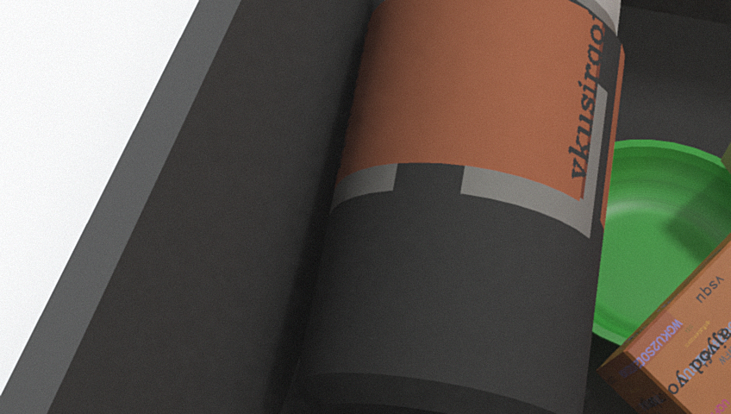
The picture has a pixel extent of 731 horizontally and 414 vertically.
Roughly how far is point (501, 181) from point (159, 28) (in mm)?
209

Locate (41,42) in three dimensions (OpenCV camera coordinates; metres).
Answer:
(-0.123, -0.063, 0.463)

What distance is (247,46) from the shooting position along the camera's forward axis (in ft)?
0.79

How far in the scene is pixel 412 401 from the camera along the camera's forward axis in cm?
29.1

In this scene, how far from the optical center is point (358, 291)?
1.000ft

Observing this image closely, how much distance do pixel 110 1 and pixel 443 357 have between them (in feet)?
0.82

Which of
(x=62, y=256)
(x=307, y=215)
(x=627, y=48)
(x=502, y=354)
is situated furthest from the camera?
(x=627, y=48)

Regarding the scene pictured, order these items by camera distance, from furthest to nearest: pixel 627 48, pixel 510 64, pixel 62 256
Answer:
pixel 627 48 > pixel 62 256 > pixel 510 64

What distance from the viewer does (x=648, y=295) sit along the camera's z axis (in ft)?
1.27

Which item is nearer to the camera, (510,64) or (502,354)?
(502,354)

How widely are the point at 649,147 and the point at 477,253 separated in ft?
0.43

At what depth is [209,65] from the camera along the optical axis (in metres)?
0.22

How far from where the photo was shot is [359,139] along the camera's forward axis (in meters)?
0.33

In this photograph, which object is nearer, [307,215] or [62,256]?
[307,215]

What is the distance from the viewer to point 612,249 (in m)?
0.40

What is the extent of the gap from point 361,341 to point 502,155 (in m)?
0.06

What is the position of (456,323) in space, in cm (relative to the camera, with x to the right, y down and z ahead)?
(2.2, 2.8, 29.2)

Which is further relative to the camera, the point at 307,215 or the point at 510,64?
the point at 307,215

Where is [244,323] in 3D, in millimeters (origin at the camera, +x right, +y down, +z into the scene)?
(-29, 28, 290)

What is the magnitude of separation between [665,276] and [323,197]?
0.12 m

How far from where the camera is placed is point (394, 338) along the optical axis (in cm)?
29.4

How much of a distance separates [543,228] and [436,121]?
0.04 metres

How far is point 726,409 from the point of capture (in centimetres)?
30.6
